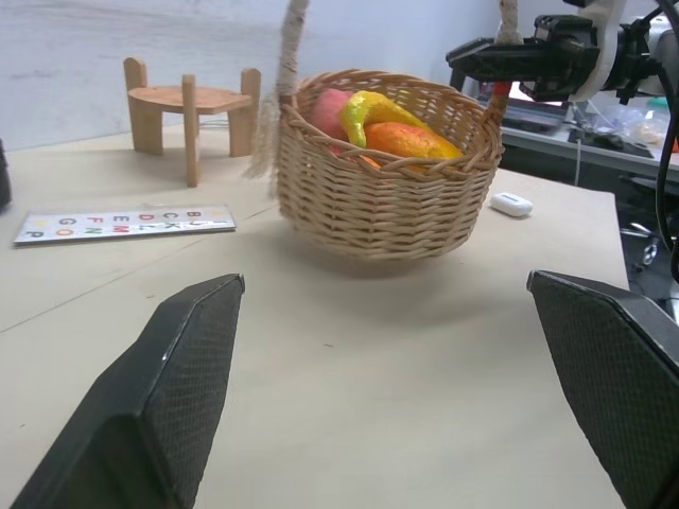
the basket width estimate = 18.6 cm
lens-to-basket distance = 32.8 cm
